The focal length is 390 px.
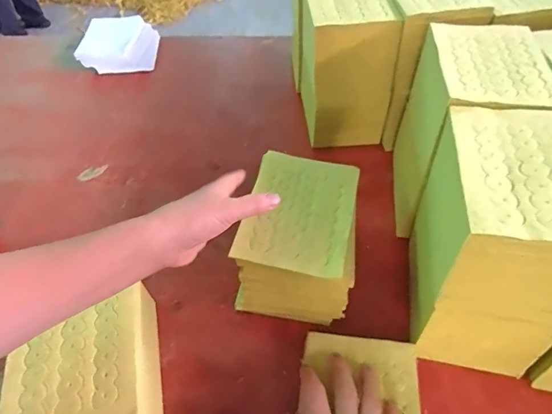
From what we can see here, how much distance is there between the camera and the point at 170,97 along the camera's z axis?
0.760m

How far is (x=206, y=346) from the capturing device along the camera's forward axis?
0.465m

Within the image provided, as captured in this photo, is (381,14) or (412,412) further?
(381,14)

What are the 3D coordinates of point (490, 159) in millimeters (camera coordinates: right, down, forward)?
(189, -42, 341)

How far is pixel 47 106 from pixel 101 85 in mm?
113

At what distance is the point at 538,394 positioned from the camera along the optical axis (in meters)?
0.412

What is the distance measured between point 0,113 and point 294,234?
68.0 centimetres

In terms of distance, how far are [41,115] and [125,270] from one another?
58.4 cm

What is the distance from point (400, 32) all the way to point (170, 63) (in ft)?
1.711

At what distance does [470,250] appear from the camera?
0.303 meters

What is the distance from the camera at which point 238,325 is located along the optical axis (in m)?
0.476

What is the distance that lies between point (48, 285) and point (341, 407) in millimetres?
272

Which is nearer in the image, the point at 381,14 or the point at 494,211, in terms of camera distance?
the point at 494,211

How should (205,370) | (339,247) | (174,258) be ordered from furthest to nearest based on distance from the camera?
(205,370)
(339,247)
(174,258)

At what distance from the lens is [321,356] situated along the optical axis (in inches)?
16.79

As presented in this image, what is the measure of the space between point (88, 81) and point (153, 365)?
0.635 m

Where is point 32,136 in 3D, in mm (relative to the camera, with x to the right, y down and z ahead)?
(-458, -133, 728)

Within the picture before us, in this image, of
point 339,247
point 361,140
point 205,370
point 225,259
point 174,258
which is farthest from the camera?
point 361,140

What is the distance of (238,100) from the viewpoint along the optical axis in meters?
0.697

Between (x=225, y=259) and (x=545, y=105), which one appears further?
(x=225, y=259)

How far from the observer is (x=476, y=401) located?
41.3 cm

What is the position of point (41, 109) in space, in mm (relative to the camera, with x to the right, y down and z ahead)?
(-459, -190, 758)

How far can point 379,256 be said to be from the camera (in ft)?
1.764
